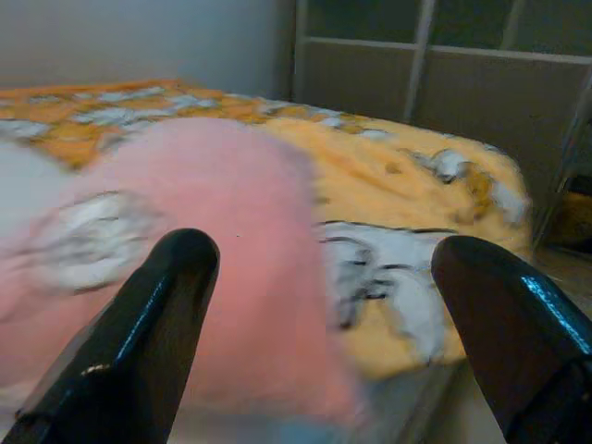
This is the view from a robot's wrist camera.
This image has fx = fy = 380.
Does pixel <291, 354> or pixel <108, 202> sit farther from the camera?
=> Pixel <108, 202>, I'd say.
Say the depth of pixel <8, 271>.
=> Estimated at 23.3 cm.
Does pixel <363, 281> or pixel <319, 375> sit farther from the camera?
=> Pixel <363, 281>, it's more distant.
So how far away from us is pixel <325, 289> in this picture?
=> Approximately 27.3 cm.
Please report the distance between the lens and pixel <141, 170>.
=> 31.3 cm.
